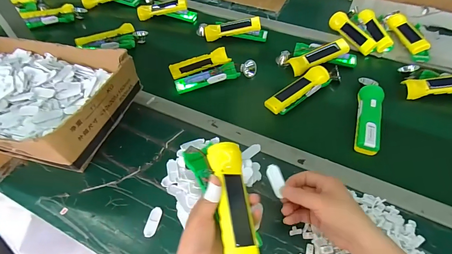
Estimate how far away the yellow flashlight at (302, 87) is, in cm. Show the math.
Edge pixels: (267, 108), (337, 66)
True span ≈ 19.2 cm
Span in the image = √((337 - 267)² + (108 - 66)²) = 82 px
Focal length ≈ 260 px
Depth = focal length × true span / span in the image = 260 × 19.2 / 82 = 60.9 cm
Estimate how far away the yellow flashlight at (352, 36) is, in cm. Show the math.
Edge pixels: (332, 15), (371, 52)
True span ≈ 15.7 cm
Span in the image = √((371 - 332)² + (52 - 15)²) = 54 px
Depth = focal length × true span / span in the image = 260 × 15.7 / 54 = 75.6 cm
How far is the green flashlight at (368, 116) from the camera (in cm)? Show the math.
Edge pixels: (371, 79), (366, 154)
True span ≈ 16.7 cm
Span in the image = √((371 - 366)² + (154 - 79)²) = 75 px
Depth = focal length × true span / span in the image = 260 × 16.7 / 75 = 57.9 cm
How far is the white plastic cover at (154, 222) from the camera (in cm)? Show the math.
Edge pixels: (158, 206), (147, 237)
True span ≈ 5.8 cm
Span in the image = √((158 - 147)² + (237 - 206)²) = 33 px
Depth = focal length × true span / span in the image = 260 × 5.8 / 33 = 45.7 cm
